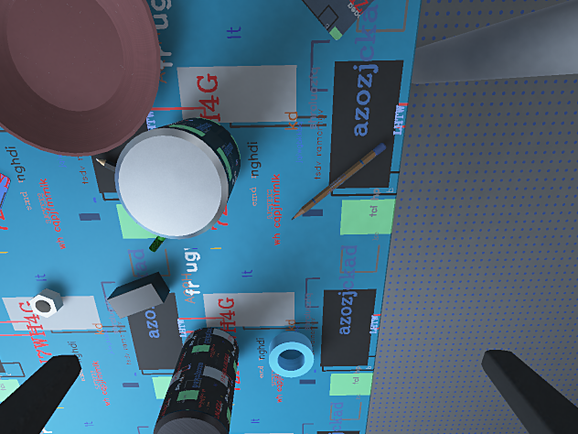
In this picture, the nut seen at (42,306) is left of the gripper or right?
Should be left.
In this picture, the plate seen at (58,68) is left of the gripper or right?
Should be left.
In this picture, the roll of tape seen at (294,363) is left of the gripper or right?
Should be right.
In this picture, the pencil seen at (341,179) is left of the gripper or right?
Should be right.
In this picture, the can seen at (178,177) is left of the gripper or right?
Should be left.
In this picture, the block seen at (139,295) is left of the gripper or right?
Should be left.
